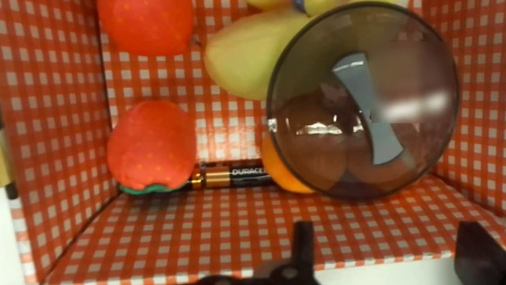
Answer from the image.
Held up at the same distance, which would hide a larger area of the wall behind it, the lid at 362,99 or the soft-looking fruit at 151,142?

the lid

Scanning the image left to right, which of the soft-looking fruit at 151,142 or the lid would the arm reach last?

the lid

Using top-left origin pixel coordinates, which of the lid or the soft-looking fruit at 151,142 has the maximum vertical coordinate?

the soft-looking fruit

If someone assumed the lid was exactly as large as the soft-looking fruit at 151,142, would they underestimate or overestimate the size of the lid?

underestimate

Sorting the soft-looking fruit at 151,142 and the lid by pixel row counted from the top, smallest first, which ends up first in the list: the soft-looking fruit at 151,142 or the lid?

the lid

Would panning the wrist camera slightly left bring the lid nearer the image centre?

no

